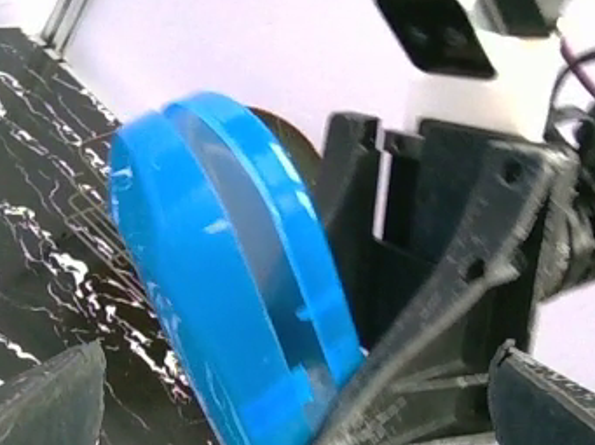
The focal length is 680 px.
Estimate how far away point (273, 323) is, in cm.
18.6
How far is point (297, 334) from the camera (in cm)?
19.1
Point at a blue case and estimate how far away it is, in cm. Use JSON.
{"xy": [213, 208], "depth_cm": 17.0}
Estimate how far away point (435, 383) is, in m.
0.23
